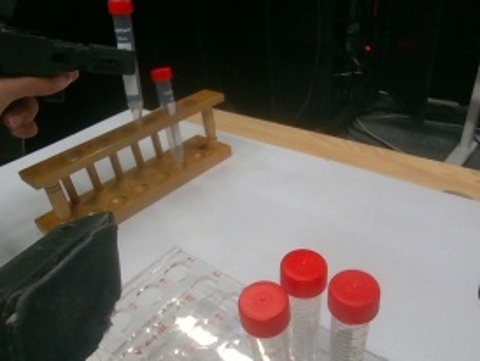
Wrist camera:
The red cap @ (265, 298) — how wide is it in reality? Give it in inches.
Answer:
0.8
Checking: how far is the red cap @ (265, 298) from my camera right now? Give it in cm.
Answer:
15.2
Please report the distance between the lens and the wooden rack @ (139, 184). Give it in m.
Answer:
0.448
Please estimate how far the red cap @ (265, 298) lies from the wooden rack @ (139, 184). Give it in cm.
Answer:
33.5
